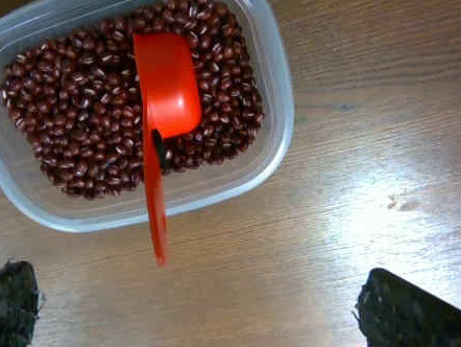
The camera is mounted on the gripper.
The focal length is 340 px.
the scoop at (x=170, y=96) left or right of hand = left
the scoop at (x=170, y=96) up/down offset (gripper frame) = up 2.9 centimeters
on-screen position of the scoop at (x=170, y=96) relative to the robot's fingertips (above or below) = above
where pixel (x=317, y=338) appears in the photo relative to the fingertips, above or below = below
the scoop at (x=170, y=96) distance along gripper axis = 9.4 centimeters
